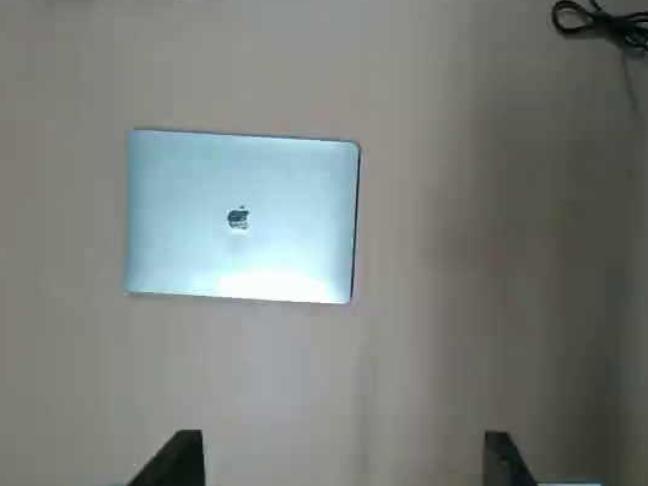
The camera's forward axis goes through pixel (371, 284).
Output the position of the laptop relative to the camera: x, y, z in centimetres, axes x right, y forward, z up.
[-17.7, 62.7, 8.9]
